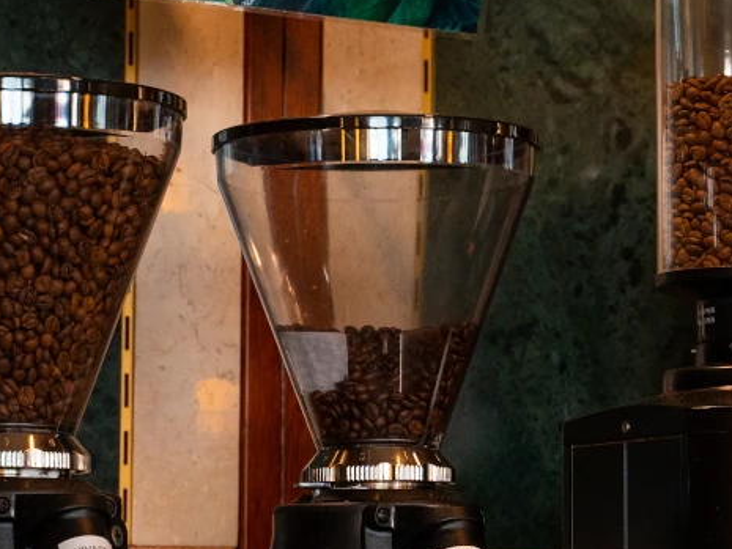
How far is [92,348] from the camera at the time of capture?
1.54 m

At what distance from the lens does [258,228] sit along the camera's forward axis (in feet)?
5.44

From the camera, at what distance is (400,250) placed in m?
1.60

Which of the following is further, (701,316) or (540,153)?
(540,153)

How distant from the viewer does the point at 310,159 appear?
5.26ft

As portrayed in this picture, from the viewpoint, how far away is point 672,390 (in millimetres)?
1681

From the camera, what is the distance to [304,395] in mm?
1644

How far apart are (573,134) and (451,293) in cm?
55

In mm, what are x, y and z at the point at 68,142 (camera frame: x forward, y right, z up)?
(1504, -229, 102)

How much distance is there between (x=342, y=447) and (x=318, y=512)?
9cm

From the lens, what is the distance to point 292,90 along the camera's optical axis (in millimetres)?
2001

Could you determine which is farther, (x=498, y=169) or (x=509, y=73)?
(x=509, y=73)

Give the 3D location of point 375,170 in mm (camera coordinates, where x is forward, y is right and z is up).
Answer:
(1595, 8, 86)

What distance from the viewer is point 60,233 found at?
1500mm

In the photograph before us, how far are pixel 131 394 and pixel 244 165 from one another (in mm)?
389

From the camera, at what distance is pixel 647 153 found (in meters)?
2.14

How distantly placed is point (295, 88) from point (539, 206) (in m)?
0.30

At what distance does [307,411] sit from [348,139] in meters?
0.24

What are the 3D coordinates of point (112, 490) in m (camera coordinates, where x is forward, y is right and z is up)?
(1.92, -0.25, -0.21)

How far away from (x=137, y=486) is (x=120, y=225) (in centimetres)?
47

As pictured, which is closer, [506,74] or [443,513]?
[443,513]
